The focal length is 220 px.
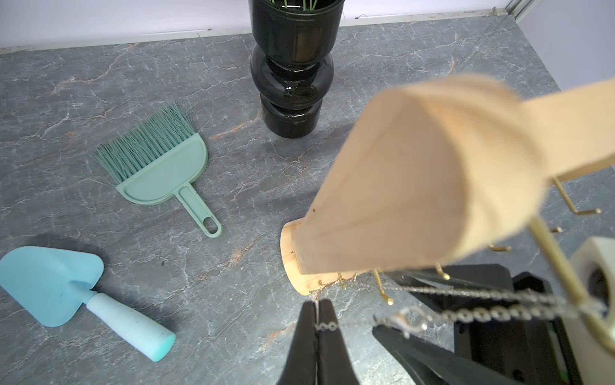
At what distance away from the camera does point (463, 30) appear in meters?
0.473

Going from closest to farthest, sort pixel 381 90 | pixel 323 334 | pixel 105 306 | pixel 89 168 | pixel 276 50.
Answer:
pixel 323 334, pixel 276 50, pixel 105 306, pixel 89 168, pixel 381 90

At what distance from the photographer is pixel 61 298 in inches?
9.77

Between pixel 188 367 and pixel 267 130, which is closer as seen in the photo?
pixel 188 367

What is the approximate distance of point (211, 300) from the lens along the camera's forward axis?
0.269m

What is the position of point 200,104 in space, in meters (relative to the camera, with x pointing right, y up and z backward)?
(-0.169, 0.131, -0.347)

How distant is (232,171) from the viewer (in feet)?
1.051

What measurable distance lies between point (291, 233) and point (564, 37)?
0.719m

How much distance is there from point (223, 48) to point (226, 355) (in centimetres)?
43.6

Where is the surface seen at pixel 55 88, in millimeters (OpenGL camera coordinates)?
(-376, 145, -330)

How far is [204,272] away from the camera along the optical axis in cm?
27.8

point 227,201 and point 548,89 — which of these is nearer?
point 227,201

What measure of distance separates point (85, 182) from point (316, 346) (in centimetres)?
37.7

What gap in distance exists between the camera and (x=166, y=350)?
0.762 feet

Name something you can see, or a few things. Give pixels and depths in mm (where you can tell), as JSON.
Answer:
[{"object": "necklace", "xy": [475, 312]}, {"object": "gold hook", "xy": [552, 260]}, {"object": "green brush", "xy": [159, 166], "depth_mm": 303}, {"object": "blue trowel", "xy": [59, 281], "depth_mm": 252}]

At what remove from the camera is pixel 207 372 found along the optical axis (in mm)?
249

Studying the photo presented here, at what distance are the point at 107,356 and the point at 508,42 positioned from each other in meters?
0.862

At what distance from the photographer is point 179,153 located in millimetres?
311
